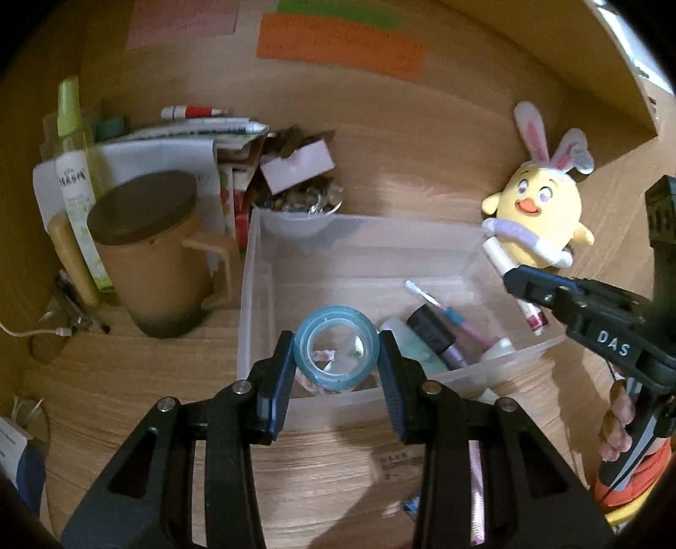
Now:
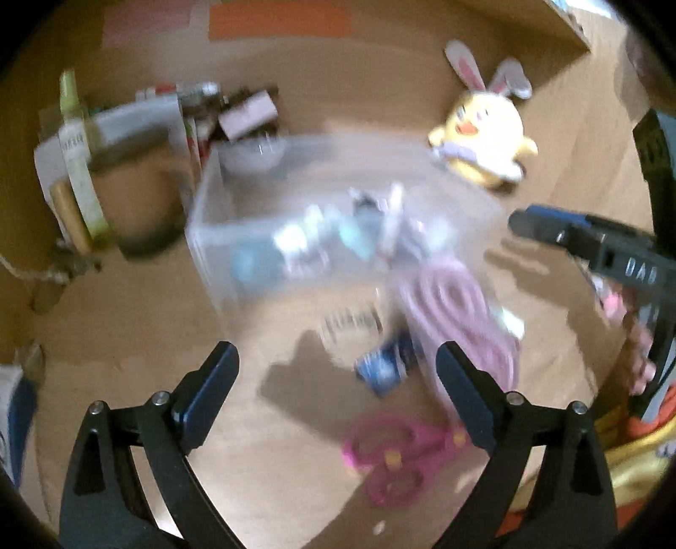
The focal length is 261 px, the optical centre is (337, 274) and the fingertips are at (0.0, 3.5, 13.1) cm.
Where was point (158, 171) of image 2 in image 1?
[186, 247]
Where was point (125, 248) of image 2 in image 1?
[141, 324]
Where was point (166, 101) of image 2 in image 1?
[197, 137]
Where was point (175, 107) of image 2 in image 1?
[209, 149]
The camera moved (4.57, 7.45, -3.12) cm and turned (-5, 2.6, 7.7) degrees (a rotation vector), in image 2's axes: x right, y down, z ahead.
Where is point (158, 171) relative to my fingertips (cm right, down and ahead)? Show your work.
Match in image 1: (186, 247)
Lens distortion: too large to triangulate
Depth ≈ 17.5 cm
Right of the camera ≈ -15.8 cm
Down from the camera ≈ -9.0 cm
From the fingertips = (right, down, depth) - fingertips = (-15.8, -9.0, 17.5) - (0.0, 3.5, 13.1) = (-15.8, -12.5, 4.4) cm
Is that point where the fingertips would close? no
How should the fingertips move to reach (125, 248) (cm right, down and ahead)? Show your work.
Match in image 1: (141, 324)
Lens distortion: too large to triangulate
Depth ≈ 19.8 cm
Right of the camera ≈ -21.6 cm
Down from the camera ≈ -2.6 cm
From the fingertips = (right, down, depth) - fingertips = (-21.6, -2.6, 19.8) - (0.0, 3.5, 13.1) = (-21.6, -6.1, 6.7) cm
Is that point where the fingertips would close? no
